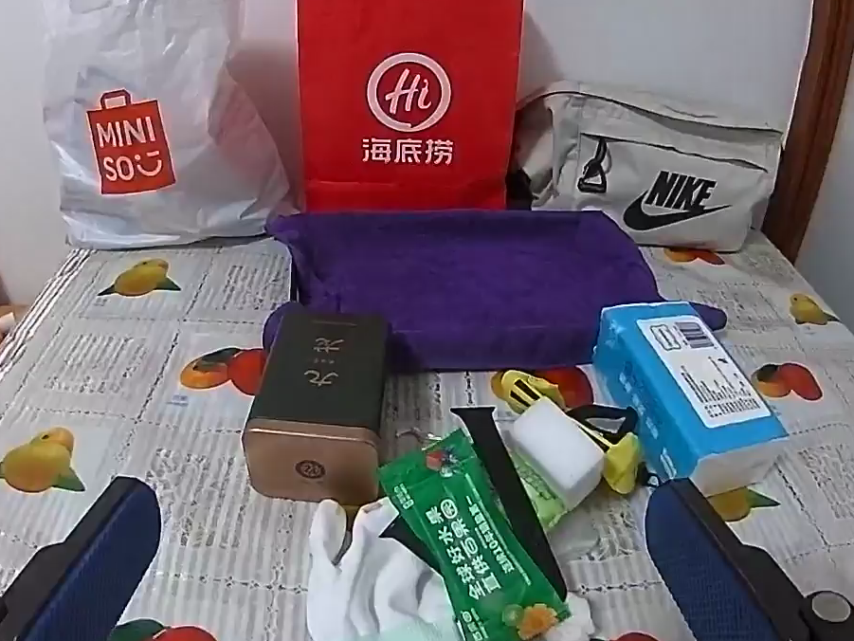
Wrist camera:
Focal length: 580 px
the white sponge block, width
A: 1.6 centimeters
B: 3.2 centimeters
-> B
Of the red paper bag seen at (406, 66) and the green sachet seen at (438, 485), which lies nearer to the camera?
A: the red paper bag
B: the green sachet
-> B
